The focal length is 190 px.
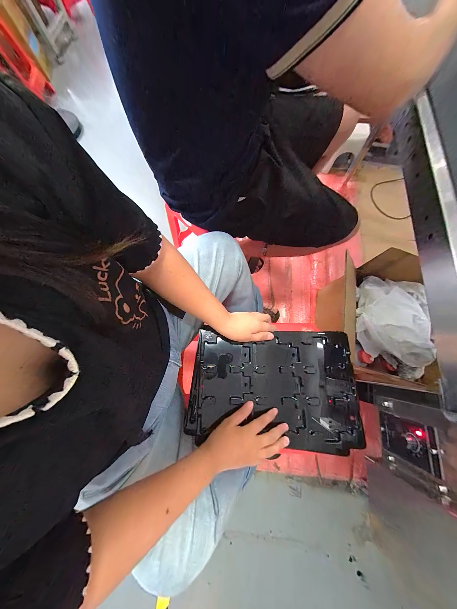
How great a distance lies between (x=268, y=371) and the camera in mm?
421

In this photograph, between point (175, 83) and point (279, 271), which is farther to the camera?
point (279, 271)

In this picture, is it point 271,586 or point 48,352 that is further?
point 271,586

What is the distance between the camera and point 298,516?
780mm

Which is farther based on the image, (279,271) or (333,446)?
(279,271)

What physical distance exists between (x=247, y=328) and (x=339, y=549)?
1040 mm

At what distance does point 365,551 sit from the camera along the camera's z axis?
0.736 m

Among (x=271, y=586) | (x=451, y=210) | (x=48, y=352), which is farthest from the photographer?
(x=271, y=586)

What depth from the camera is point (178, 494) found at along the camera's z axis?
281mm

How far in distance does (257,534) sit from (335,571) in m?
0.309

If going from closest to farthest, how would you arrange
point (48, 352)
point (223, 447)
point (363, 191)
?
point (48, 352)
point (223, 447)
point (363, 191)

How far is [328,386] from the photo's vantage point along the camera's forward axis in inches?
16.17

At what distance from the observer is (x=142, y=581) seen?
34.3 centimetres

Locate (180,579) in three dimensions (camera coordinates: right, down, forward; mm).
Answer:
(-85, 483, 341)

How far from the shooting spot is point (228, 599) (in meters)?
0.709

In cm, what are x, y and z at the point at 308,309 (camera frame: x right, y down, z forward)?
(40.4, 2.6, 98.1)

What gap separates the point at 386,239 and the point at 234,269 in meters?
1.154

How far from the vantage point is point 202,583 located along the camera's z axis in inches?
28.79

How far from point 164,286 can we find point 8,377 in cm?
21.1

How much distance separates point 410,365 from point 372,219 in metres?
0.879

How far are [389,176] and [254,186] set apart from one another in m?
1.210

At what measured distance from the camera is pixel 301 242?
0.610 meters

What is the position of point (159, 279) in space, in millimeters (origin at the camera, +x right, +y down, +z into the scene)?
(-112, -40, 317)
